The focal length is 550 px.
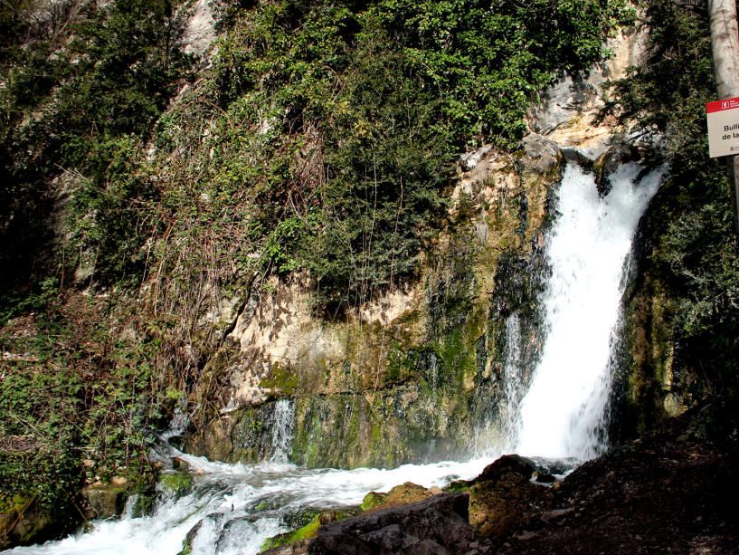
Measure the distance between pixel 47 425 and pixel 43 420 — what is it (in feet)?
0.88

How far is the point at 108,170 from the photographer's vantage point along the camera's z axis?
12.4m

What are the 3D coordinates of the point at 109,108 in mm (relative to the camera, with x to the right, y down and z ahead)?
(-6080, -3980, 13425)

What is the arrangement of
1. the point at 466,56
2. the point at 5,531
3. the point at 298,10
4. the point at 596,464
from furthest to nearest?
the point at 298,10 → the point at 466,56 → the point at 5,531 → the point at 596,464

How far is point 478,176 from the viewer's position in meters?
10.1

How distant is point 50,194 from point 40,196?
209mm

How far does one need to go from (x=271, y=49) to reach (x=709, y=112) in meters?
10.5

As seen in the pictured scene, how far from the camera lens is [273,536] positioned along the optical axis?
21.2ft

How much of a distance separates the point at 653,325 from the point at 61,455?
28.2 ft

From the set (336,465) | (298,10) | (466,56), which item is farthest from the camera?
(298,10)

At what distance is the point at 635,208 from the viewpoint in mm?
8539

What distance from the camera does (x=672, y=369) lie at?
22.3 feet

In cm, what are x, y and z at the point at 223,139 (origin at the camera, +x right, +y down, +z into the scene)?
(-317, -301, 1235)

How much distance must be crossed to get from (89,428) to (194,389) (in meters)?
1.75

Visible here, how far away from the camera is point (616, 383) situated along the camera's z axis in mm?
7432

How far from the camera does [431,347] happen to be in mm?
9291

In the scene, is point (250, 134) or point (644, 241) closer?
point (644, 241)

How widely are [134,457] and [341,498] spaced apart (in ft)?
12.0

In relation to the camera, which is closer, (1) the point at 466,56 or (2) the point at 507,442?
(2) the point at 507,442

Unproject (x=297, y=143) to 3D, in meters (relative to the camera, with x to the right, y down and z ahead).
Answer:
(-1.46, -2.73, 11.40)

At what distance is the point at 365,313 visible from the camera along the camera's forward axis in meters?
9.80

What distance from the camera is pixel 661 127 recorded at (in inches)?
357

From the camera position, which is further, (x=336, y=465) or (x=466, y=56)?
(x=466, y=56)
